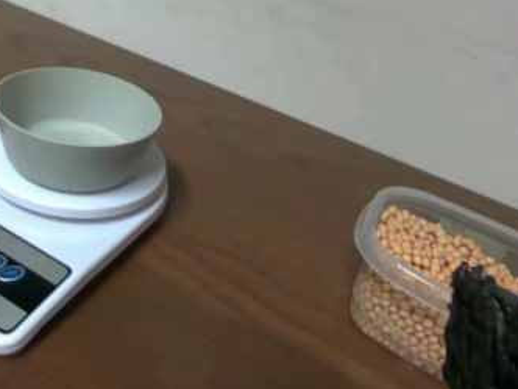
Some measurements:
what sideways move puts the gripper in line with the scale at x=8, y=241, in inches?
Probably 4.5 in left.

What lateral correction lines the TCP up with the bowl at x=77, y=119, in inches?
Should be 3.6 in left.

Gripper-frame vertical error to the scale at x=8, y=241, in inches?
You'd move 4.5 in down.

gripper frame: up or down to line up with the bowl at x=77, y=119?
Move down.

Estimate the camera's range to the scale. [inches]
It's about 12.6 in away.

